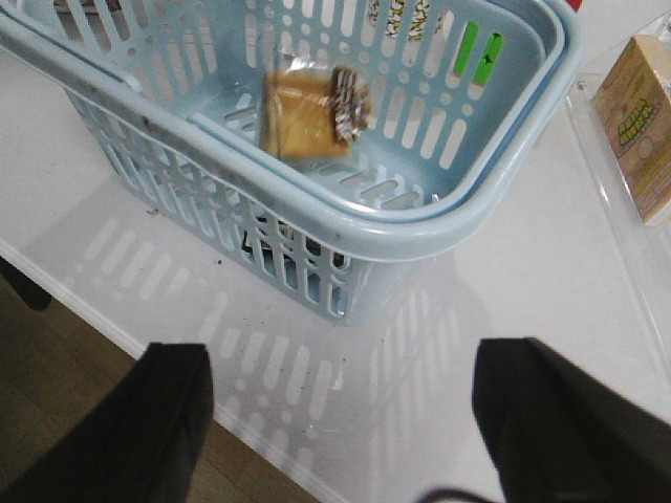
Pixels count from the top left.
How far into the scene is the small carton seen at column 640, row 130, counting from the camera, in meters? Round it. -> about 0.46 meters
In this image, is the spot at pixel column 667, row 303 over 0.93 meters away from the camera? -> no
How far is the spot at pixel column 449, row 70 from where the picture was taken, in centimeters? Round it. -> about 38 centimeters
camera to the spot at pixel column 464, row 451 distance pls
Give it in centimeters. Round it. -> about 35 centimeters
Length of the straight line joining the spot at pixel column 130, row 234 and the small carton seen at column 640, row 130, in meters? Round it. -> about 0.45 meters
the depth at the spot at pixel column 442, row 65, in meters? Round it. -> about 0.38 meters
